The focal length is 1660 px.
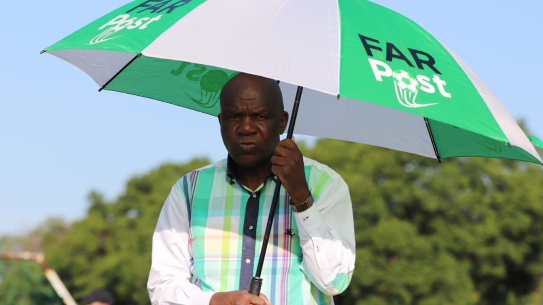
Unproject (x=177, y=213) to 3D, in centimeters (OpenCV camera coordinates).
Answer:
(-45, 29, 792)

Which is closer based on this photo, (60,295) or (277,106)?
(277,106)

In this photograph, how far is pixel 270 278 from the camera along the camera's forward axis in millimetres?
7534

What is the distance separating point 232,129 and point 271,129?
0.60ft

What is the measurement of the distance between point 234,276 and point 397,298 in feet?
239

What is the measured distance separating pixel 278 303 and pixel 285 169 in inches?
25.6

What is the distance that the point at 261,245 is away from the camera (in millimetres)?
7620

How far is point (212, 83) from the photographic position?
948 centimetres

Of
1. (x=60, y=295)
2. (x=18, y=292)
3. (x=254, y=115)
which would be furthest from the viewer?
(x=18, y=292)

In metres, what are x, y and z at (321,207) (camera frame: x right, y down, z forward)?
(0.23, 0.26, 7.67)

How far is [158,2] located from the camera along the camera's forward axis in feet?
26.5

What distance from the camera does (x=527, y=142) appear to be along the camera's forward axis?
777cm

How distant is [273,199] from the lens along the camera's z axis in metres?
7.58

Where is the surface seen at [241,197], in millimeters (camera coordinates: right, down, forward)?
(-144, 212, 7843)

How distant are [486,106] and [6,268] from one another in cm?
2780

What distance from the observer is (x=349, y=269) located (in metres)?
7.48

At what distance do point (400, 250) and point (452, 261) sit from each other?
256 centimetres

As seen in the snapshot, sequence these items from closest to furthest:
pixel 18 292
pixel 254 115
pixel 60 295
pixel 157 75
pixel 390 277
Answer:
pixel 254 115 → pixel 157 75 → pixel 60 295 → pixel 18 292 → pixel 390 277

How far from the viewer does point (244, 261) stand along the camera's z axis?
24.9 ft

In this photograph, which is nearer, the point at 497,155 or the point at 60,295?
the point at 497,155

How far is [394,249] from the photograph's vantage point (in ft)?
261

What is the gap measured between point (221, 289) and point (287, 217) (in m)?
0.48

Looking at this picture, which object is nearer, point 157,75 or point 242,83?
point 242,83
